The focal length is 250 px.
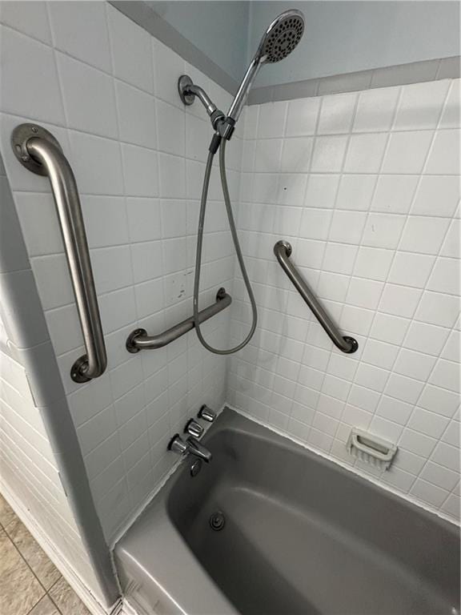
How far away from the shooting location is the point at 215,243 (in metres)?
0.82

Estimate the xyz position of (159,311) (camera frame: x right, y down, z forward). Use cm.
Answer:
(-19, 1, 67)

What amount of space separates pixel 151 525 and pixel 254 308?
76cm

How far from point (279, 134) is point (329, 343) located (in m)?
0.68

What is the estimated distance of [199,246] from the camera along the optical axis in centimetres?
66

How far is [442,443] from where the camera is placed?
0.77 m

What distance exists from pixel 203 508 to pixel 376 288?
3.68 ft

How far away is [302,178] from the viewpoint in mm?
746

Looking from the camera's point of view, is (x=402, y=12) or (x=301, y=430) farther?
(x=301, y=430)

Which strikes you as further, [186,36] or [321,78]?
[321,78]

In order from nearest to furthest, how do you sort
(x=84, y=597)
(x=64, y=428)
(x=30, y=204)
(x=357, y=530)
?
(x=30, y=204) → (x=64, y=428) → (x=84, y=597) → (x=357, y=530)

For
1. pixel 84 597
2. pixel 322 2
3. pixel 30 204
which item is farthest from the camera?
pixel 84 597

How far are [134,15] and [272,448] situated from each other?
1.36 m

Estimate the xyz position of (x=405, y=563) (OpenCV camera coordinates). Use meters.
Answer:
(0.66, 0.96, 0.93)

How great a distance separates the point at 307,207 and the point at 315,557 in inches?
51.9

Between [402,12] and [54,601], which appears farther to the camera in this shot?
[54,601]

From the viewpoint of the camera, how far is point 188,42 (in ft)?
1.81

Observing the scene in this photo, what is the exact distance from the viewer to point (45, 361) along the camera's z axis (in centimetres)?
43

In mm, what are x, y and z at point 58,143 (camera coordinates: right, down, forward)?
(-259, -247, 375)

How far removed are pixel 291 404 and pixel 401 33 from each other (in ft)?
3.72

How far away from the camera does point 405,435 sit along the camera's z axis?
0.82 m

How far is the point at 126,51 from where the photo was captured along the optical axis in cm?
44

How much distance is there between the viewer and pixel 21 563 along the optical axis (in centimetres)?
92
